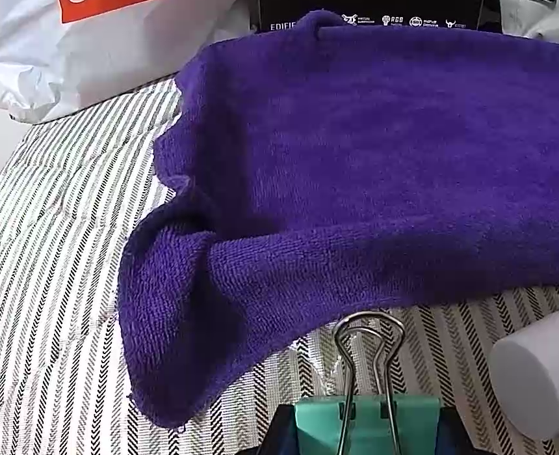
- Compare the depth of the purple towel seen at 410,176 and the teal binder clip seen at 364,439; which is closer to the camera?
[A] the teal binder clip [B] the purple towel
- [A] the teal binder clip
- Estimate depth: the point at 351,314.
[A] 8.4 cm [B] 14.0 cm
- [B] 14.0 cm
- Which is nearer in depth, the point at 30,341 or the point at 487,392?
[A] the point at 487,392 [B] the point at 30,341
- [A] the point at 487,392
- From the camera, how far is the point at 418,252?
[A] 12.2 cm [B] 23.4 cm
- [A] 12.2 cm
